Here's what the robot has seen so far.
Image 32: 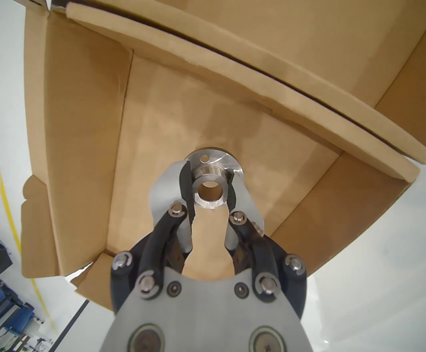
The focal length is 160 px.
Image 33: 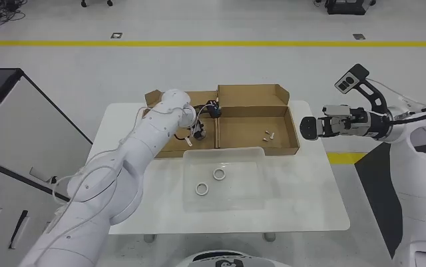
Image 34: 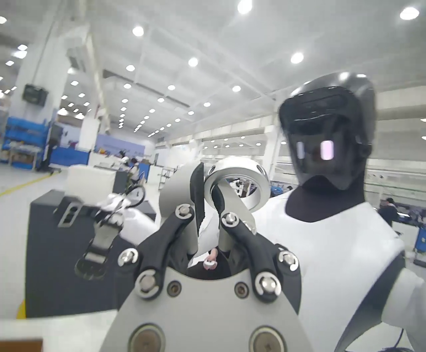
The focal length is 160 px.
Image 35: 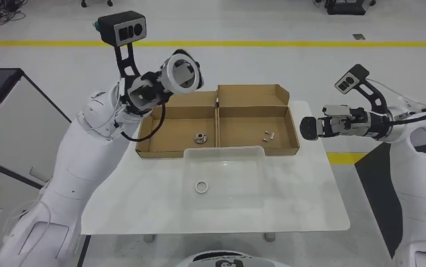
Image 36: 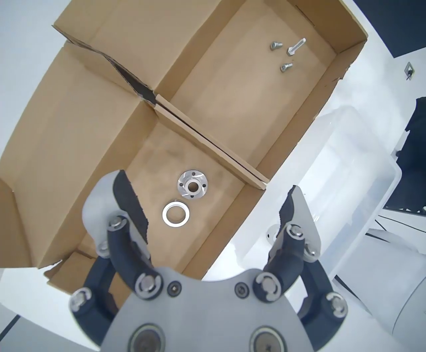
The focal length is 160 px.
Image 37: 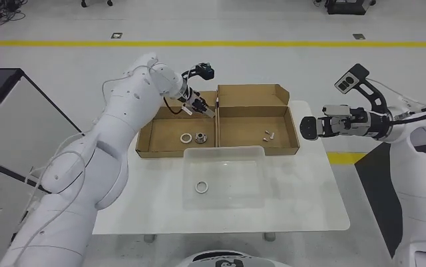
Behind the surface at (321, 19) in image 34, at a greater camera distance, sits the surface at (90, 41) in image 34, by 59.4 inches.
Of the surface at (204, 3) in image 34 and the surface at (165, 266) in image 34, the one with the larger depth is the surface at (204, 3) in image 34.
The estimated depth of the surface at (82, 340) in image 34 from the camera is 17.2 inches.
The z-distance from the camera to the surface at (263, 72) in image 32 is 2.8 inches.
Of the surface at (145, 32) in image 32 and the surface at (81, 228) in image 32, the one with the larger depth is the surface at (81, 228) in image 32.
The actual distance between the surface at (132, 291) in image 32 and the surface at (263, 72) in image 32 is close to 4.4 inches.
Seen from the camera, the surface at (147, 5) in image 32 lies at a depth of 2.5 inches.
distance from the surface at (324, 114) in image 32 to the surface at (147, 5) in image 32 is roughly 3.7 inches
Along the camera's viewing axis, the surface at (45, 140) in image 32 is 4.5 inches out.
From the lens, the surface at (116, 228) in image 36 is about 2.9 inches away.
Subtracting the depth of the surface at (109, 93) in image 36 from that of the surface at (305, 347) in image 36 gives -7.1 inches.
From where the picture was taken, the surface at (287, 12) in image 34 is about 108.1 inches away.
